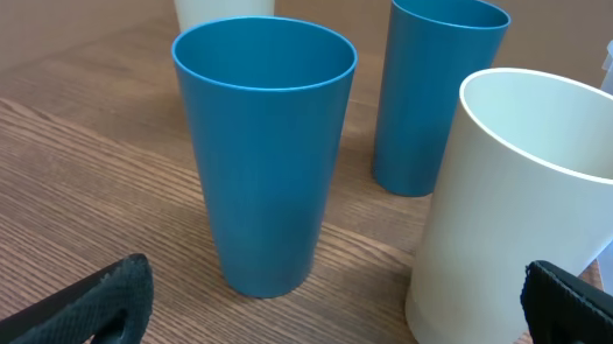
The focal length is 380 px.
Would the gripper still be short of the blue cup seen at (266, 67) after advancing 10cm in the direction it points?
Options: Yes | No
Yes
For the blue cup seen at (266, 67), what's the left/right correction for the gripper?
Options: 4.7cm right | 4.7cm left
4.7cm left
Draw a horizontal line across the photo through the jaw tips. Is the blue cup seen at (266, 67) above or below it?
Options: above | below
above
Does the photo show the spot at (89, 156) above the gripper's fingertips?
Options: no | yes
yes
